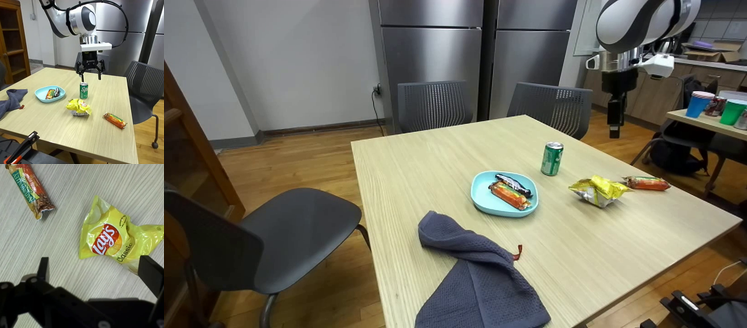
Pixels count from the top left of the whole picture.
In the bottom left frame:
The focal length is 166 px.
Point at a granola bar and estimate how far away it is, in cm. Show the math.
Location: (29, 189)
Endpoints: (21, 192), (39, 182)
Span in pixels = √((39 - 21)² + (192 - 182)²) = 21 px
Real span ≈ 4.0 cm
Depth = focal length × real span / span in pixels = 166 × 4.0 / 21 = 31.6 cm
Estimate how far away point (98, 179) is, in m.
0.335
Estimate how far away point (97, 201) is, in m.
0.296
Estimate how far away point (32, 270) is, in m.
0.358
